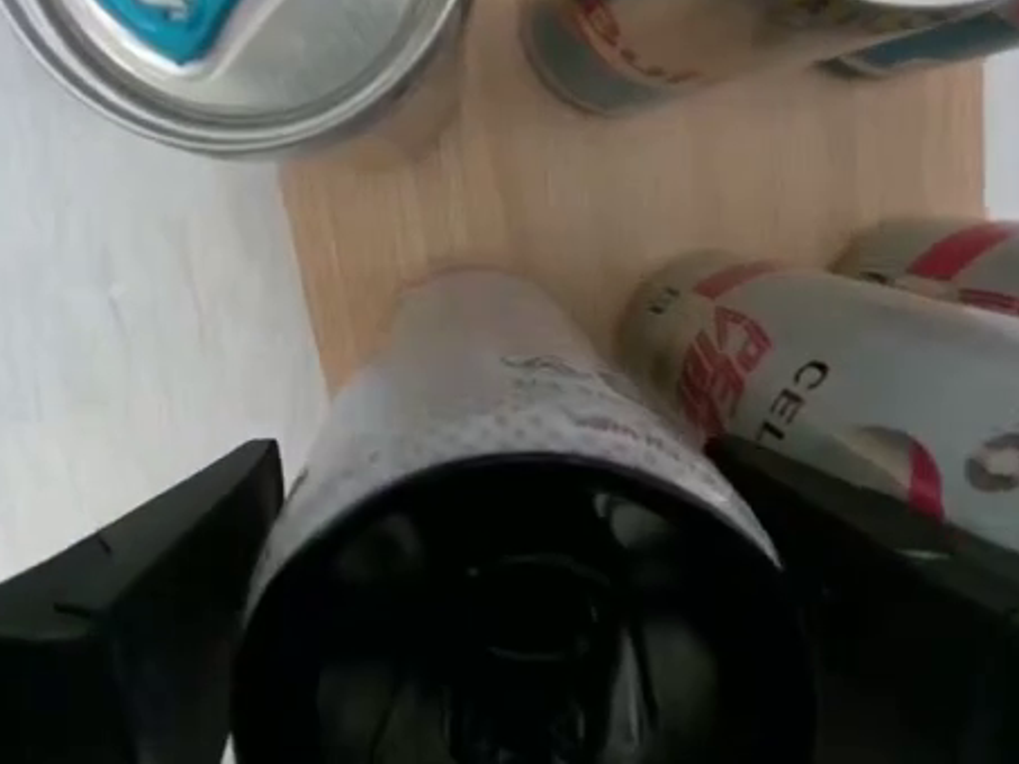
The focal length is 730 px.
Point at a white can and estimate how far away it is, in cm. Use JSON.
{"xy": [963, 407], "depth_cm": 9.0}
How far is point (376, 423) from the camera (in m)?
0.08
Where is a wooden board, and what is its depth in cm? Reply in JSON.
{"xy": [558, 194], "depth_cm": 20.3}
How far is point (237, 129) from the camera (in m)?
0.08
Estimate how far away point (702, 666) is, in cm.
7.0
